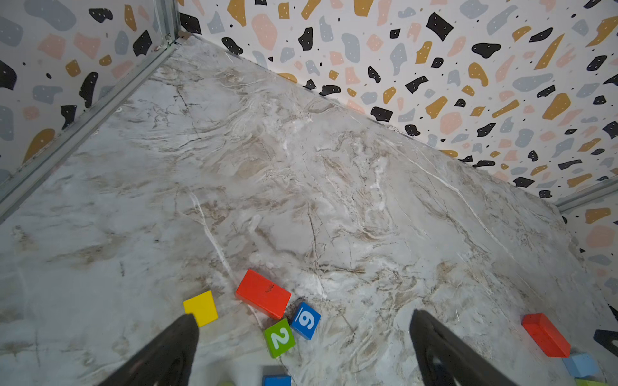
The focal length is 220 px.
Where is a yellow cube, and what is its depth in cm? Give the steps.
Pixel: (201, 307)
Endpoints: (196, 296), (207, 323)
Apparent span = sqrt((207 - 196)^2 + (323 - 296)^2) = 29 px
True span: about 3.1 cm
Distance from the camera = focal length * true span / apparent span = 220 * 3.1 / 29 = 23.5 cm
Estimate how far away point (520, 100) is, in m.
0.50
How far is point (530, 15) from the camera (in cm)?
39.2
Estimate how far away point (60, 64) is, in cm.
31.2
